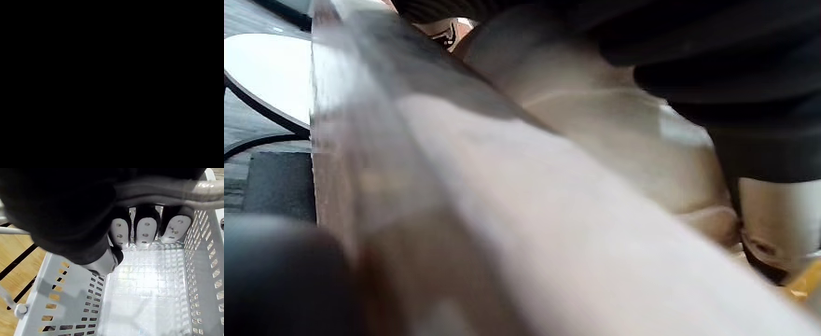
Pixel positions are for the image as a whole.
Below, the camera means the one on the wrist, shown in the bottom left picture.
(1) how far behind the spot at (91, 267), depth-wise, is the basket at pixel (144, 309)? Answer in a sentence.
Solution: Relative to the spot at (91, 267), the basket at pixel (144, 309) is further back by 22.5 centimeters.
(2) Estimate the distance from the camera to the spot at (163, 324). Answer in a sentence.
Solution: Measured from the camera, the spot at (163, 324) is 29.6 centimeters away.
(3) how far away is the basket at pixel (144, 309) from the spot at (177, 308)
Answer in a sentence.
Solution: A straight line from the spot at (177, 308) to the basket at pixel (144, 309) would be 7.4 centimeters long.
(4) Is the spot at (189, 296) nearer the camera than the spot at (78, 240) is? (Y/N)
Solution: N.
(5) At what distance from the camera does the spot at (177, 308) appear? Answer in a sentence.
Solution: The distance from the camera to the spot at (177, 308) is 30.0 centimeters.
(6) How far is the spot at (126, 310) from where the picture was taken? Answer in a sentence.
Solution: The camera is separated from the spot at (126, 310) by 32.7 centimeters.
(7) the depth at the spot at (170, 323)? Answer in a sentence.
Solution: The camera is separated from the spot at (170, 323) by 29.3 centimeters.
